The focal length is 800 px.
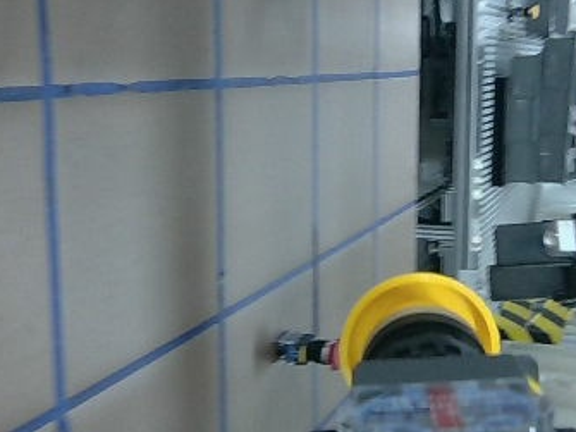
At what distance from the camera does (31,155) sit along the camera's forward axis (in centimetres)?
51.8

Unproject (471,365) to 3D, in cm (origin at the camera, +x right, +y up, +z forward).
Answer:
(3.5, -2.9, 15.1)

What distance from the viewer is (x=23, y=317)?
52.1cm

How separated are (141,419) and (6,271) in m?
0.177

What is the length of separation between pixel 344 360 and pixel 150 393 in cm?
46.8

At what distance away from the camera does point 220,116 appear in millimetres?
686

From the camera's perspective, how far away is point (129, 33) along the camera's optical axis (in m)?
0.586

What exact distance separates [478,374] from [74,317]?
0.449 m

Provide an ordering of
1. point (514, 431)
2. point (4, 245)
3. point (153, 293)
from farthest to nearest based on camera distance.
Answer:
point (153, 293), point (4, 245), point (514, 431)

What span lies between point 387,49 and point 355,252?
0.257m

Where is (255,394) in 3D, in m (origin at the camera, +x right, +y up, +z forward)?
(-0.029, -0.167, 0.760)

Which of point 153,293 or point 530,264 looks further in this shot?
point 153,293

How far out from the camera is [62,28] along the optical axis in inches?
20.97

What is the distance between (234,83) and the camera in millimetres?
701

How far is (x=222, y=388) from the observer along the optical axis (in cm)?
71.4

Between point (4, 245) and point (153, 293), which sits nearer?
point (4, 245)

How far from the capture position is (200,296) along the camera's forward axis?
675mm

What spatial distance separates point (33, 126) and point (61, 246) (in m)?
0.081

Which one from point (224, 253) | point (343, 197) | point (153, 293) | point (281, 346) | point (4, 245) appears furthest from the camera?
point (343, 197)

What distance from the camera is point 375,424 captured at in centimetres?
13.2

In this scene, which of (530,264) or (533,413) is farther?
(530,264)

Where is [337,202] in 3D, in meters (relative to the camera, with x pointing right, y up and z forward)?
(0.056, 0.015, 0.886)

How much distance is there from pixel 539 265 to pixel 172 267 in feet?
1.040
